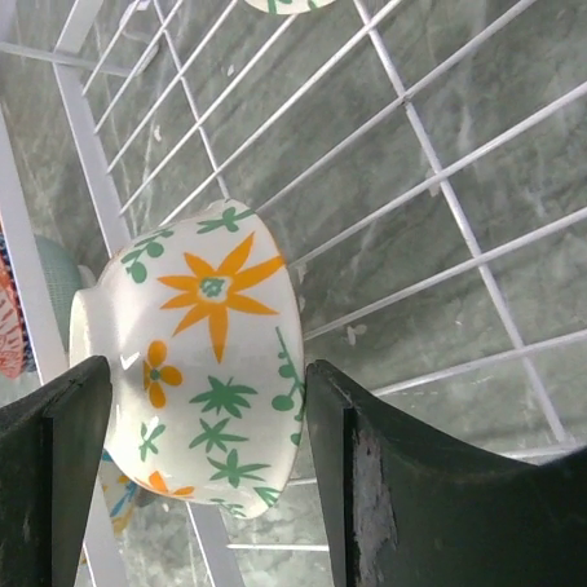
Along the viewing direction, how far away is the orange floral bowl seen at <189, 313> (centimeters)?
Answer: 14.4 cm
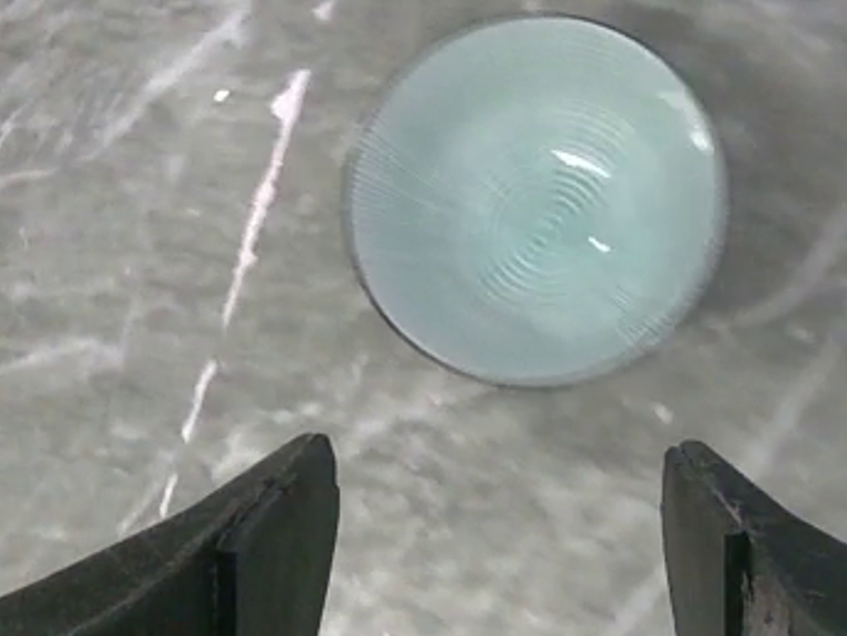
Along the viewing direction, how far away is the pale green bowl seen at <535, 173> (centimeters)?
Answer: 32.9 cm
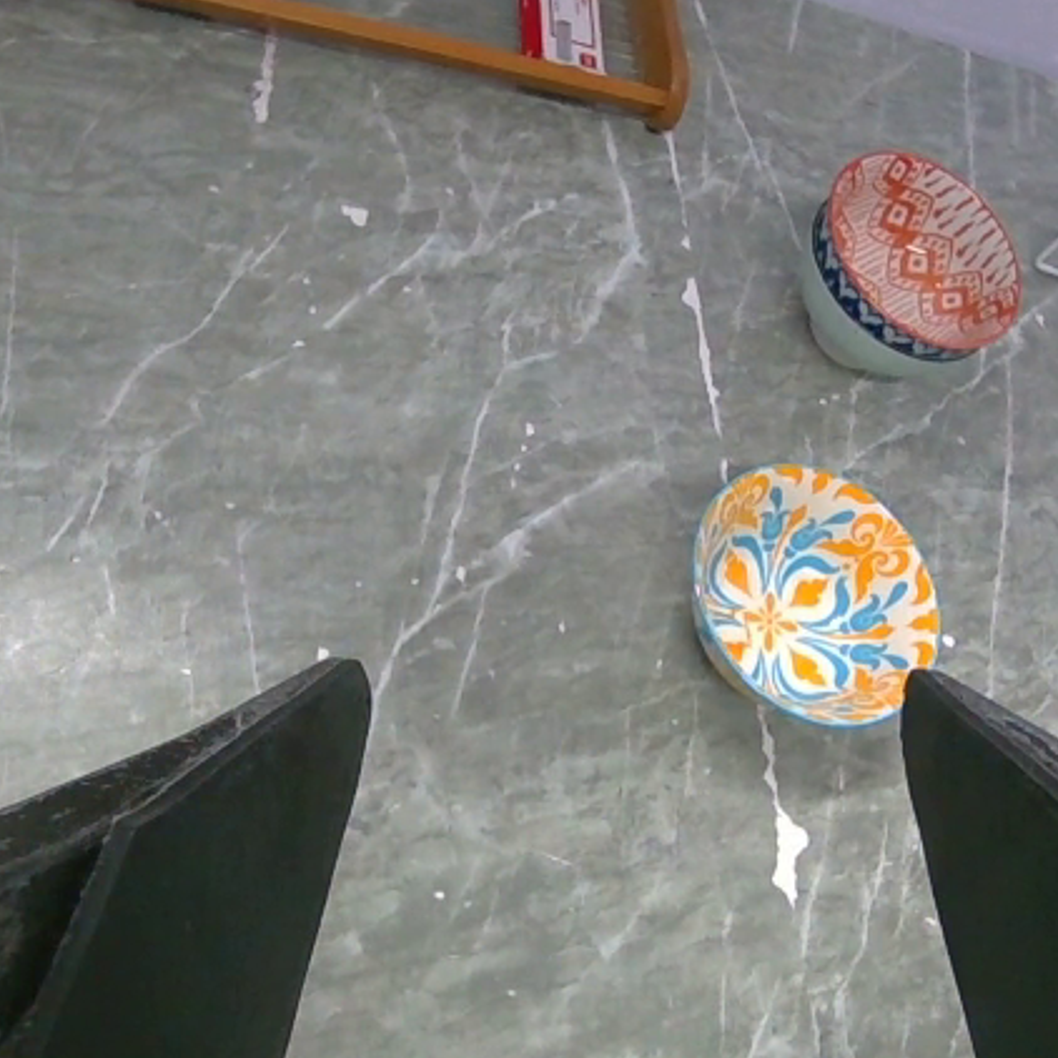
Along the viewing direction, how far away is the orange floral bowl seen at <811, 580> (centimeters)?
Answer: 47.2 cm
